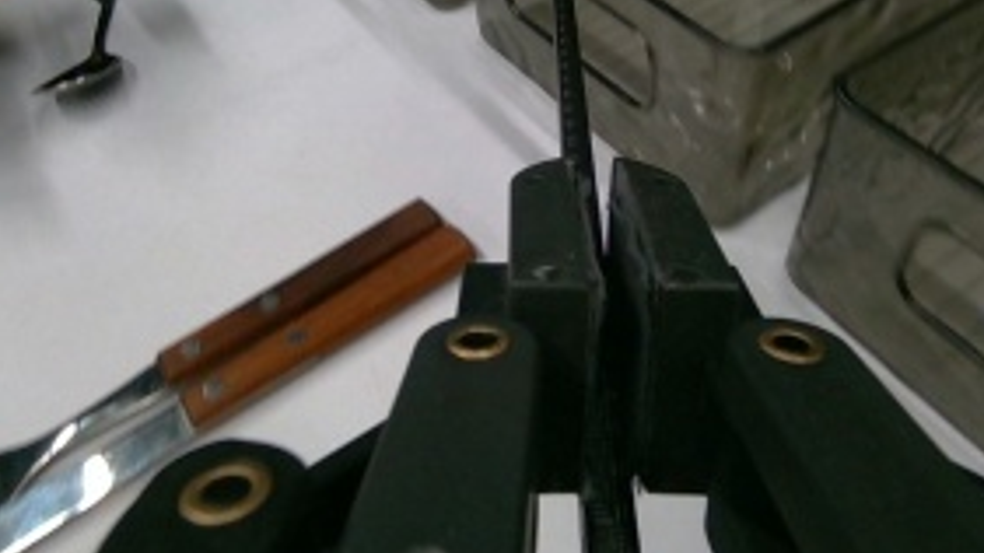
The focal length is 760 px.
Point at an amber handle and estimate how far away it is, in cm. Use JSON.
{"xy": [428, 260], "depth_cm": 24.4}
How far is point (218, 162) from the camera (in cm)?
30.2
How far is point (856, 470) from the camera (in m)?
0.05
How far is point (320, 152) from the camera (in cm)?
30.0
